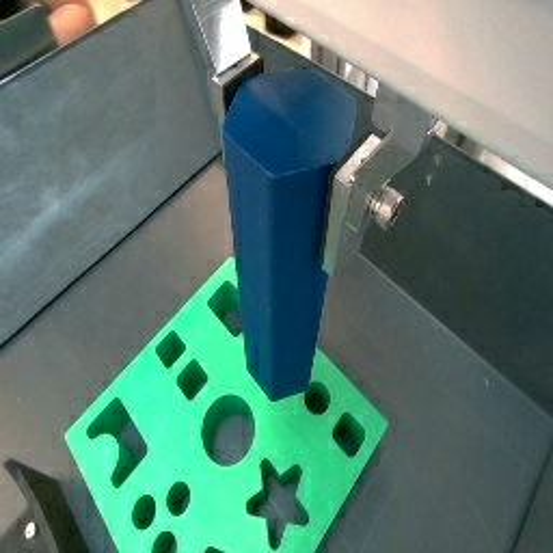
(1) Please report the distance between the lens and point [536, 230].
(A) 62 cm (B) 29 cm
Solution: (B) 29 cm
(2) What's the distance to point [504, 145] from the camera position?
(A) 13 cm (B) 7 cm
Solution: (B) 7 cm
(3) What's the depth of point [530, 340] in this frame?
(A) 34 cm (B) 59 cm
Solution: (A) 34 cm
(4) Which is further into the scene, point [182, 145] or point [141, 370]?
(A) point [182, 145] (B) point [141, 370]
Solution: (A) point [182, 145]
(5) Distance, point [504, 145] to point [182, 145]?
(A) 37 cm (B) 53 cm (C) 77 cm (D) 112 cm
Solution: (B) 53 cm
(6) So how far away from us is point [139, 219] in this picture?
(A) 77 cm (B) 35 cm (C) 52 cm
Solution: (C) 52 cm
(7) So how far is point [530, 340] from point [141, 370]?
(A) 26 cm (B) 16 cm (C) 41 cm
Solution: (C) 41 cm
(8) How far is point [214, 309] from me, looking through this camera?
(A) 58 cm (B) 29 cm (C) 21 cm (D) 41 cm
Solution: (D) 41 cm
